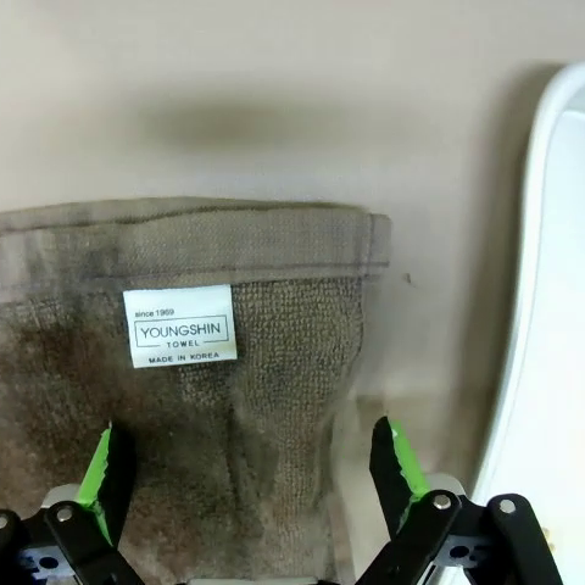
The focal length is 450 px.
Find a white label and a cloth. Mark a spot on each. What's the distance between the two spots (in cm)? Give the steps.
White label: at (179, 326), depth: about 12.6 cm
Cloth: at (17, 304), depth: about 12.7 cm
Offset across the image: about 5.2 cm
Depth offset = 12.7 - 12.6 = 0.1 cm
Straight-line distance = sqrt(offset across the image^2 + depth offset^2) = sqrt(5.2^2 + 0.1^2) = 5.2 cm
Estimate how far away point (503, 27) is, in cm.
11.8
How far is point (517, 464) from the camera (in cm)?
16.2
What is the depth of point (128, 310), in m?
0.126
